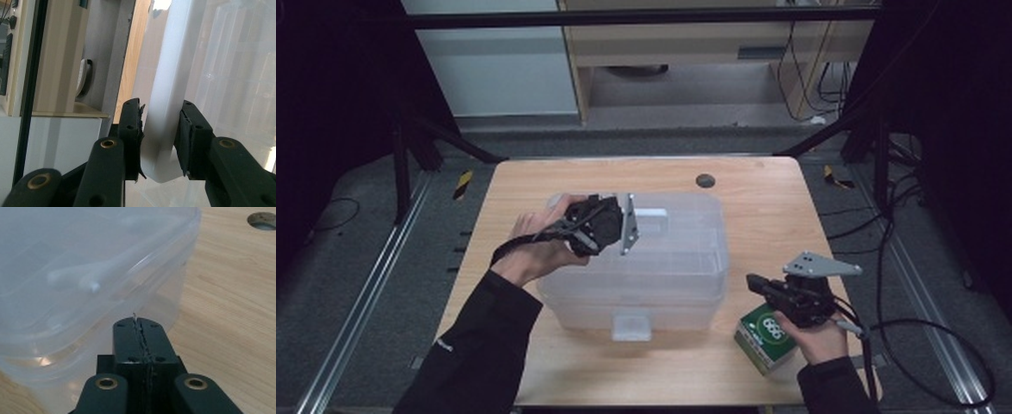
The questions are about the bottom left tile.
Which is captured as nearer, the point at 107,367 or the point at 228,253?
the point at 107,367

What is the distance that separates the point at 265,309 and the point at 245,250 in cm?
10.4

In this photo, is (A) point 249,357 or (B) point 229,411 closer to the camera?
(B) point 229,411

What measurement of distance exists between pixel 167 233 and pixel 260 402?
0.519 ft

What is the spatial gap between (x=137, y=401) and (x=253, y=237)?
0.36 m

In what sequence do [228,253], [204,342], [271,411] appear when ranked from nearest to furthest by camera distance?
[271,411] < [204,342] < [228,253]

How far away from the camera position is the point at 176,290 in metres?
0.26

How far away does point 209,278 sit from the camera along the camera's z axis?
33.2 centimetres

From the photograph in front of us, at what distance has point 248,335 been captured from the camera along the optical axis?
10.81 inches

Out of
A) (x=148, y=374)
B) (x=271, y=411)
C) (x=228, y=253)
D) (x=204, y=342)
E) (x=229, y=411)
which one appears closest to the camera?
(x=229, y=411)

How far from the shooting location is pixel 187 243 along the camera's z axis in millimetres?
215

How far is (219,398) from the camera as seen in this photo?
0.219 ft

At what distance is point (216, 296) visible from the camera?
0.31 metres

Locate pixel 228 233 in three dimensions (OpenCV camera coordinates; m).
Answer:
(0.126, -0.108, 0.394)

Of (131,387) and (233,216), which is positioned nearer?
(131,387)

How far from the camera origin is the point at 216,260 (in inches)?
13.98

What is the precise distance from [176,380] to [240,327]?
22.8 centimetres

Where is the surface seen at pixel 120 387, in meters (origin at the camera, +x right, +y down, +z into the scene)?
(-0.005, 0.020, 0.070)

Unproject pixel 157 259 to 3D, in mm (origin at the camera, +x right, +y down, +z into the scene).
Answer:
(13, -36, 193)

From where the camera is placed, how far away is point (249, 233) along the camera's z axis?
1.284 ft

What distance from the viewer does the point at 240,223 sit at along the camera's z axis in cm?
40.9

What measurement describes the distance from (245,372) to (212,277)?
12.8cm

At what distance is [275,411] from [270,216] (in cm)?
30.5
